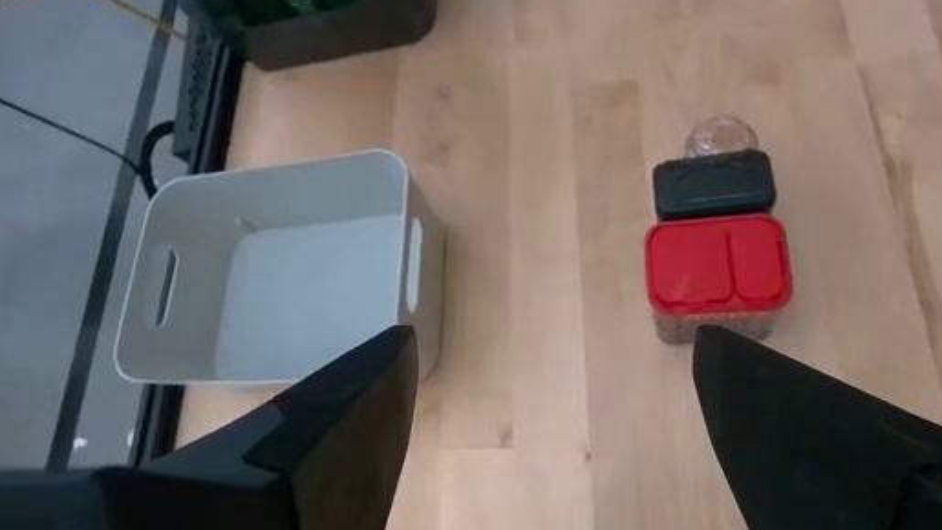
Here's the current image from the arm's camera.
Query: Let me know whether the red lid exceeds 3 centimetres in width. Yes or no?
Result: yes
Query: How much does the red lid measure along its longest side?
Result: 6.4 centimetres
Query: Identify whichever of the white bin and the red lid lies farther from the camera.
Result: the white bin
